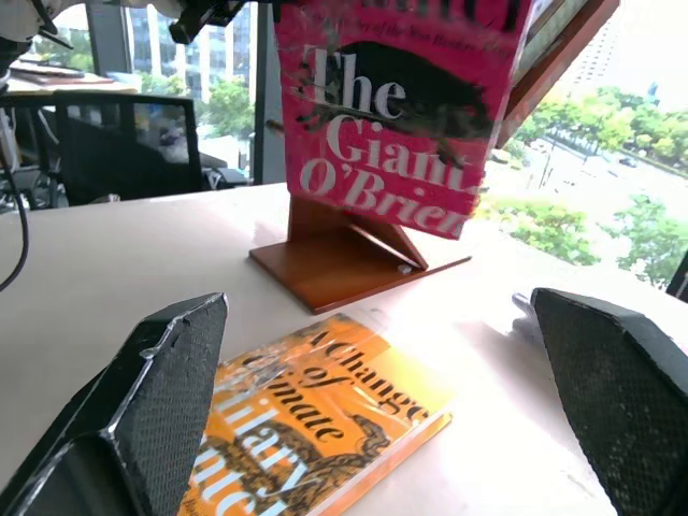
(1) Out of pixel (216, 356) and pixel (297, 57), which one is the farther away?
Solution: That would be pixel (297, 57).
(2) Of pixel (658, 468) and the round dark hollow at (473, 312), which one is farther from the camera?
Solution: I don't see any round dark hollow in this image.
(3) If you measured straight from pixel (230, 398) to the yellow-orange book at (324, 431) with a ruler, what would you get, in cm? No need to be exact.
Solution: Roughly 7 centimetres in a straight line.
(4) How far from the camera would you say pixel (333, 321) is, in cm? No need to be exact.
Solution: 40 centimetres from the camera.
